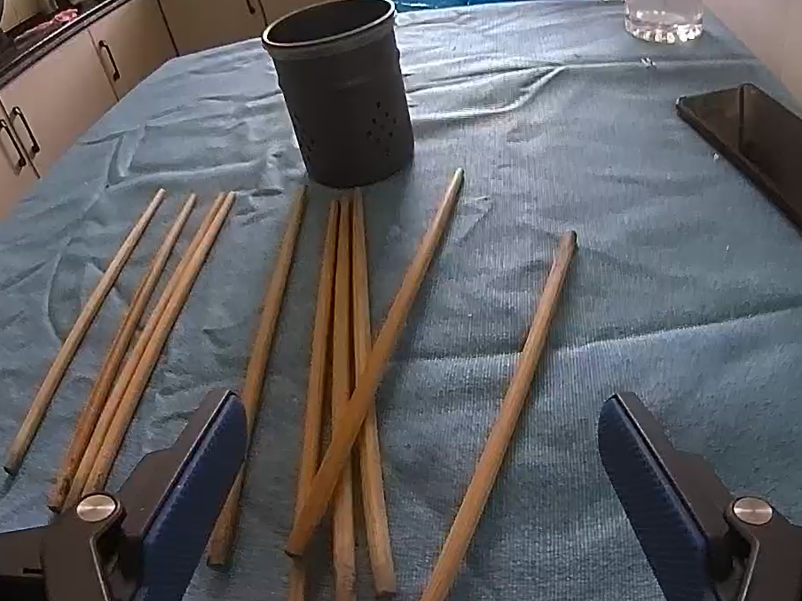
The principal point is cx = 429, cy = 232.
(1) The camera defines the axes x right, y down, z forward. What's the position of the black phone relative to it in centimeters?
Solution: (22.3, -5.5, 27.4)
